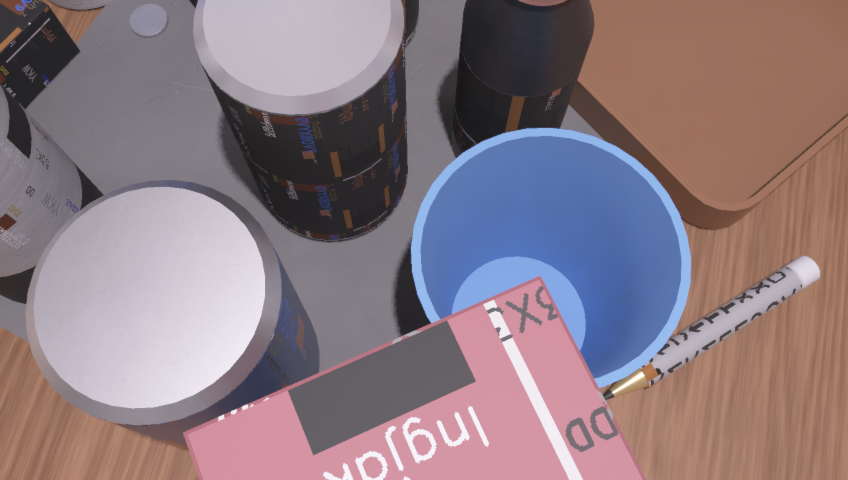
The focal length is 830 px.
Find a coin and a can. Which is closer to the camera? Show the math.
Coin: pixel (148, 20), depth ≈ 39.4 cm
Can: pixel (166, 310), depth ≈ 23.6 cm
Compare the depths: 23.6 < 39.4
Closer: can
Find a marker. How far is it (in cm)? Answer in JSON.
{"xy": [720, 324], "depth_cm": 33.9}
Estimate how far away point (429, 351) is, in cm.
14.3
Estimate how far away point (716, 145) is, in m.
0.37
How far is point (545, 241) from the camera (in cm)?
33.8
